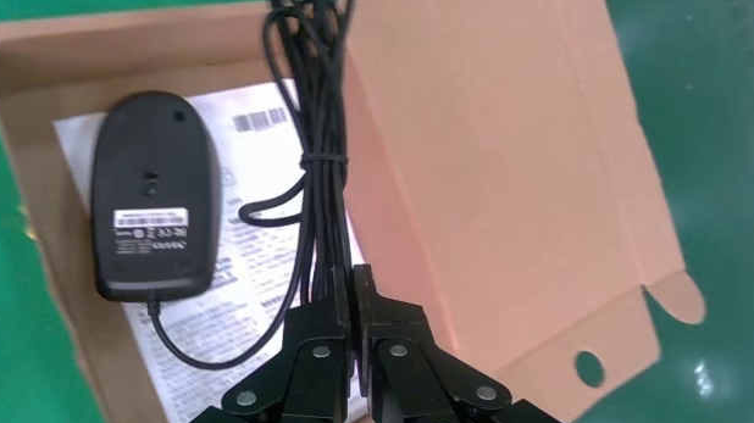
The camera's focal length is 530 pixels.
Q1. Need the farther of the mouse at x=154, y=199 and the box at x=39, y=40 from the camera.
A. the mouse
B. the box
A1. A. the mouse

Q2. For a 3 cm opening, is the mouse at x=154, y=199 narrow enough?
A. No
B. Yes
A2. A. No

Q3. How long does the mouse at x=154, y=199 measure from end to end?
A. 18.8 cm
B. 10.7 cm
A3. B. 10.7 cm

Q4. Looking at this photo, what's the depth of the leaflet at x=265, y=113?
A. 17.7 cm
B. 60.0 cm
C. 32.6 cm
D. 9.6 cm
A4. C. 32.6 cm

